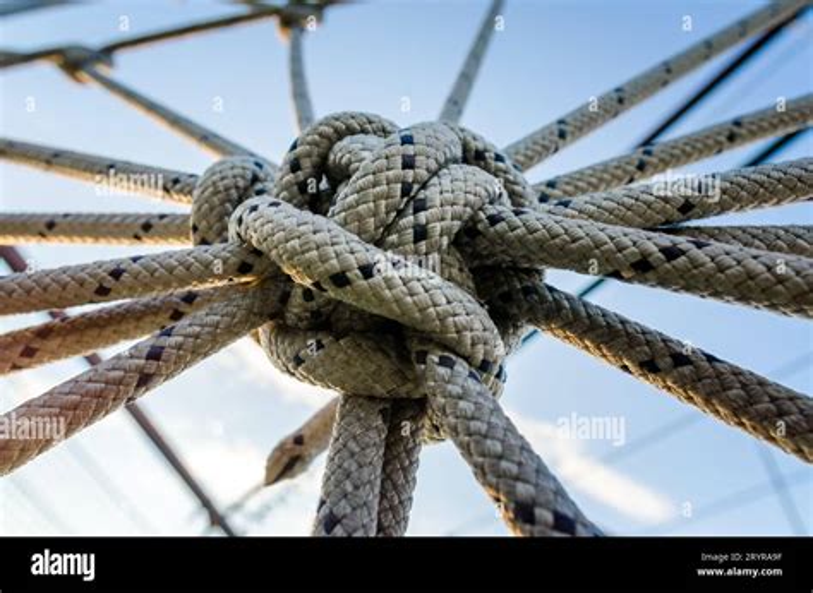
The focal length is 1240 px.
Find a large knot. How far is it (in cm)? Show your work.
Position in the image: (371, 247)
Edge pixels: (234, 158), (505, 353)
Size in the image = √((505 - 234)² + (353 - 158)²) = 334 px
Actual size ≈ 12.0 cm
Distance = focal length · actual size / size in the image = 1240 · 12.0 / 334 = 44.6 cm
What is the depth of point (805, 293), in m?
0.407
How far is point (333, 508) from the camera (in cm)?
40.6
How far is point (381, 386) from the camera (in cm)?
43.7
